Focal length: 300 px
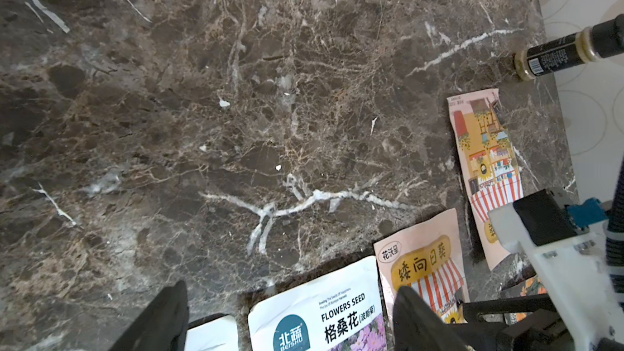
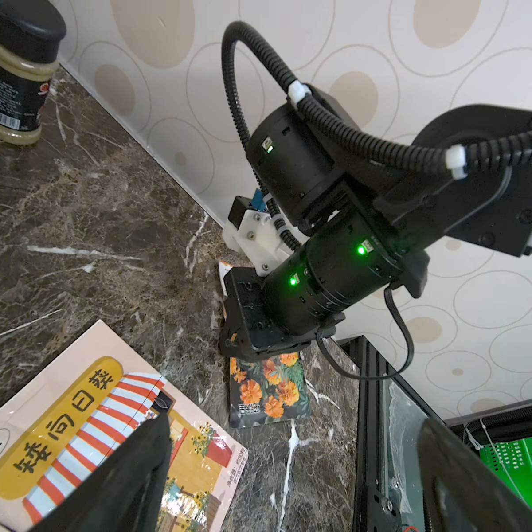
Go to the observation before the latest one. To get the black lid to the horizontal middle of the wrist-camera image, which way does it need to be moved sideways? Left
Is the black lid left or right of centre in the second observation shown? Left
